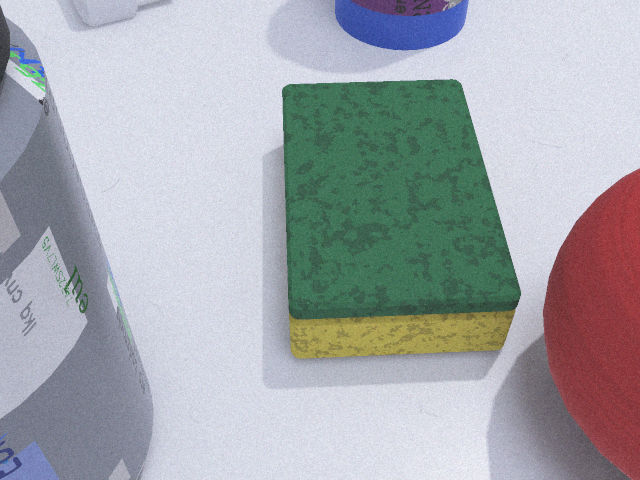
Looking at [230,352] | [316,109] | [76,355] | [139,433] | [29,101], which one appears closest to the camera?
[29,101]

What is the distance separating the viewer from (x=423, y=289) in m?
0.18

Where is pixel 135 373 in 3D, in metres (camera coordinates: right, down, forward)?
(-0.040, 0.029, 0.160)

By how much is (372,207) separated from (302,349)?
0.04m

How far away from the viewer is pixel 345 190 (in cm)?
20.2

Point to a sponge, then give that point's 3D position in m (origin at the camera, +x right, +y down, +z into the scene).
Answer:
(391, 223), at (0.019, -0.004, 0.194)

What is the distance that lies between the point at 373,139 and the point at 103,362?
0.357ft

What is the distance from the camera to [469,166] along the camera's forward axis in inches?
8.20

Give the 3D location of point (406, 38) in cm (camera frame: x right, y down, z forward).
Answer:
(3.3, -7.6, 28.2)

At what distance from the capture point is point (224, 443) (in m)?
0.18

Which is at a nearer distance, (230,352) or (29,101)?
(29,101)

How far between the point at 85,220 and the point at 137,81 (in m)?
0.16

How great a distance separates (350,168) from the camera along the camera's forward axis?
20.8 cm

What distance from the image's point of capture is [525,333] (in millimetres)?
201

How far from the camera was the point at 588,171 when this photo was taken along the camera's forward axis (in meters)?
0.24

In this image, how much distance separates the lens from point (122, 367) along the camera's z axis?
0.489ft

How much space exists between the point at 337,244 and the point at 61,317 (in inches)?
3.33

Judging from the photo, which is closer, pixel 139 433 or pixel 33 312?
pixel 33 312
